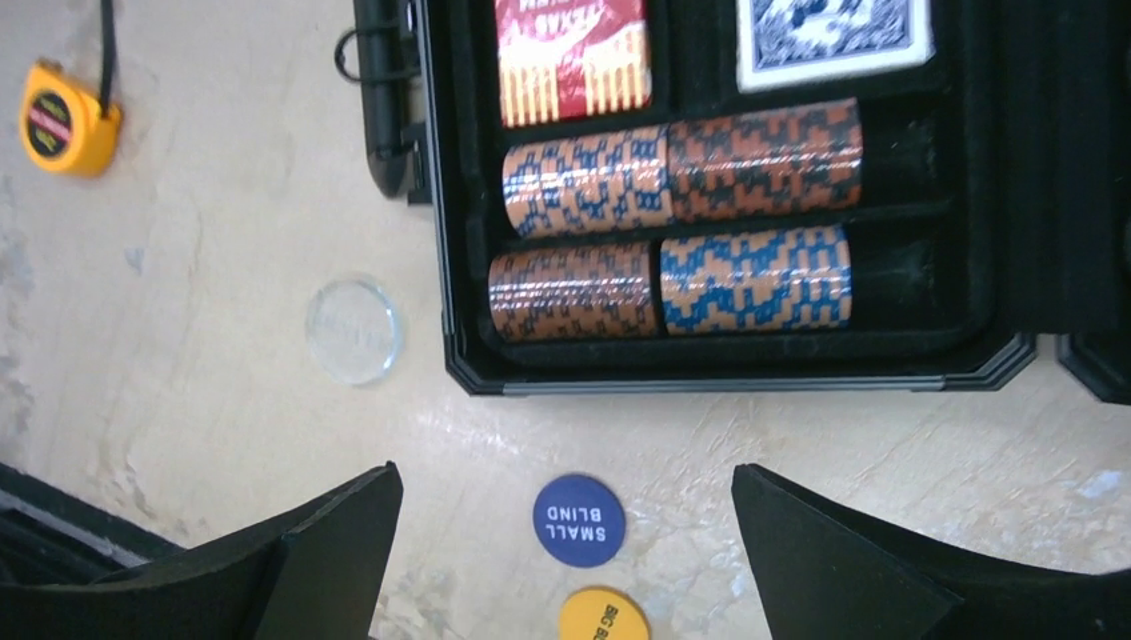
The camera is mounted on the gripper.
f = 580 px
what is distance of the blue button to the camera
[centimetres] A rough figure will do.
About 29 cm

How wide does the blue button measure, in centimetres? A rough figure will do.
About 5 cm

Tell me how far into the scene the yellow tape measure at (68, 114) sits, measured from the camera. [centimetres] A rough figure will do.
About 34 cm

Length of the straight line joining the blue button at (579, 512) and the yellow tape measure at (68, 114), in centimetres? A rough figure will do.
About 38 cm

